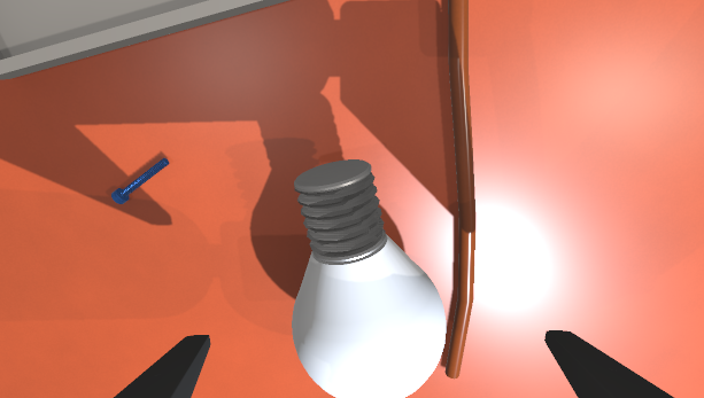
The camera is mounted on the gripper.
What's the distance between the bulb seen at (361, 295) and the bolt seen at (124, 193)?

3.9 inches

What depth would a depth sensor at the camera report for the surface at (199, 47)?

5.5 inches

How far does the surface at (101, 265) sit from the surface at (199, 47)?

3.9 inches

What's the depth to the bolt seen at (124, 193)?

6.0 inches

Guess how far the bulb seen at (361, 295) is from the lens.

4.8 inches

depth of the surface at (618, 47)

5.7 inches

